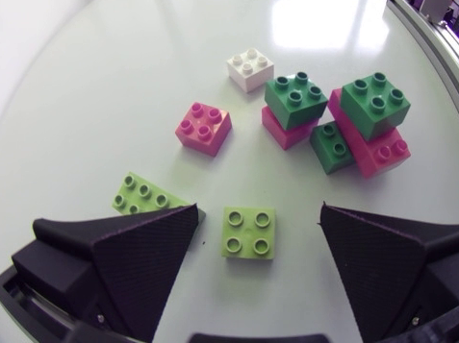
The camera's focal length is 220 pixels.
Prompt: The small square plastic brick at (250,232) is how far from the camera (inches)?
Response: The small square plastic brick at (250,232) appears at a camera distance of 4.7 in.

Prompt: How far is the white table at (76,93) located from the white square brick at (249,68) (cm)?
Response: Between the white table at (76,93) and the white square brick at (249,68), the distance is 24.3 cm.

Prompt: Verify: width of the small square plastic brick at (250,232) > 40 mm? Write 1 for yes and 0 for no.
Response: 0

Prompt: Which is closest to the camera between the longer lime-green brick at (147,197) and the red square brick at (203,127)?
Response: For the longer lime-green brick at (147,197) versus the red square brick at (203,127), closer to the camera is the longer lime-green brick.

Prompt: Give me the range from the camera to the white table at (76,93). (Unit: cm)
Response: The white table at (76,93) is at a depth of 21.4 cm.

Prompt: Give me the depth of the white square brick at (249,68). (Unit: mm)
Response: In camera coordinates, the white square brick at (249,68) has a depth of 175 mm.

